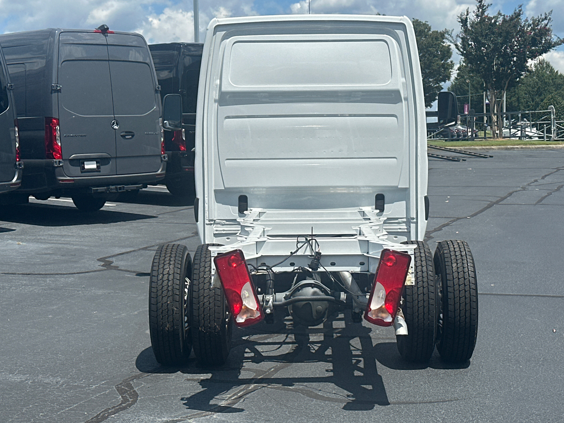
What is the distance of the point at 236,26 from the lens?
5769mm

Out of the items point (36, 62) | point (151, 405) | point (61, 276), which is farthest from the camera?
point (36, 62)

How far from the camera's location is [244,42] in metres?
5.85

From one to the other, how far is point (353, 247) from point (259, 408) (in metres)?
1.33

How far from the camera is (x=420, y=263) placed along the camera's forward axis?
5020mm

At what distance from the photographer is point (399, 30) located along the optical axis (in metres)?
5.78

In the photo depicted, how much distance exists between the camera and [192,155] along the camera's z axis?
1518 cm

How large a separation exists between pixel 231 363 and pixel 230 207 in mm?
1206

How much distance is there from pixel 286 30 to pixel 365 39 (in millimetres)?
596

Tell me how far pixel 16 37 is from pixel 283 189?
8.70m

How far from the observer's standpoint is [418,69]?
5716 mm

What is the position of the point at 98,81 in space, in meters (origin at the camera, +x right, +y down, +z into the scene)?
(-2.93, -2.07, 12.61)

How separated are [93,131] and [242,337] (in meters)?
7.32

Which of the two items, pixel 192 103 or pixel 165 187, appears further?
pixel 165 187

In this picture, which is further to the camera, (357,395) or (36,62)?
(36,62)

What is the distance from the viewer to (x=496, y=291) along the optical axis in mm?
7638

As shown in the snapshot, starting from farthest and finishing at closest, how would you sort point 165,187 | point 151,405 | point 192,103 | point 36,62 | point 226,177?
point 165,187 > point 192,103 > point 36,62 > point 226,177 > point 151,405

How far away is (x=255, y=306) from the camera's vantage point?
4.72 m

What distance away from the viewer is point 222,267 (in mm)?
4655

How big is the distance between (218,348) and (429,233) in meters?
6.88

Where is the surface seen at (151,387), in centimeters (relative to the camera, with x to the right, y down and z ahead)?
(-82, 111, 494)

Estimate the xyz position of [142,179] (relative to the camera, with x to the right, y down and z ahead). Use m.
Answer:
(-2.34, -0.54, 13.23)
